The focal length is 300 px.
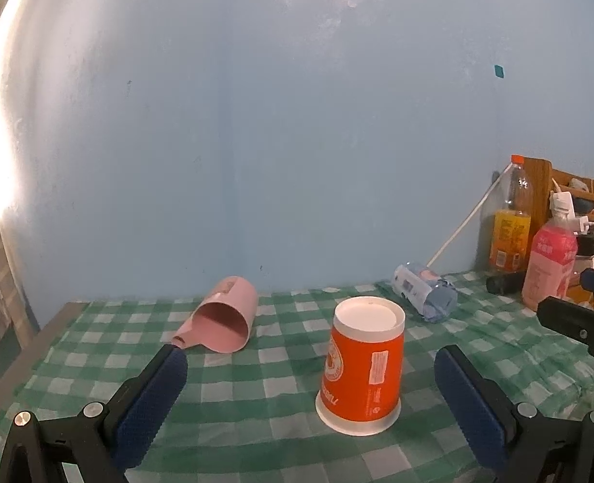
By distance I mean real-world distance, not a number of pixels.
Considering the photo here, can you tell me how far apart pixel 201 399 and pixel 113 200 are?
35.5 centimetres

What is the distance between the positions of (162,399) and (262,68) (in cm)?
46.9

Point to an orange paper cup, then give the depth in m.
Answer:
[364,364], 0.206 m

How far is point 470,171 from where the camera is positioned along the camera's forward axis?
0.520 meters

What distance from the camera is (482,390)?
68 millimetres

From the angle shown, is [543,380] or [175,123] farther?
[175,123]

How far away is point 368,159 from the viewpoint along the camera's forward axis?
1.584ft

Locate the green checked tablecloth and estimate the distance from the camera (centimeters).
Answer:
[239,398], 26.5 centimeters

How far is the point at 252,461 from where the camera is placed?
0.190 meters

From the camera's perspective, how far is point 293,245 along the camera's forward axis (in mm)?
500

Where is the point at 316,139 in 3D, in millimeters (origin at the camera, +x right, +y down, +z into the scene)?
(31, -165, 461)

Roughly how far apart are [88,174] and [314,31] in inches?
17.71

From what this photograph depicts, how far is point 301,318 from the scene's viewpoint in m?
0.423

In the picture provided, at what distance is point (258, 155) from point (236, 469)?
1.369 feet

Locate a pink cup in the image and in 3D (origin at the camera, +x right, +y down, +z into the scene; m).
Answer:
[224, 315], at (-0.098, 0.099, 0.381)

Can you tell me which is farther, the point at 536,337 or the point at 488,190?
the point at 488,190

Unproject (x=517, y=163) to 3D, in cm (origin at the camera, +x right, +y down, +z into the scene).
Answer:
(44.4, -16.6, 46.4)

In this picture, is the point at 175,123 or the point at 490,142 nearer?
the point at 175,123

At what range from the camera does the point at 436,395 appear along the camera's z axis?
0.252m

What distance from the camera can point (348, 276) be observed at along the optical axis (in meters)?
0.531
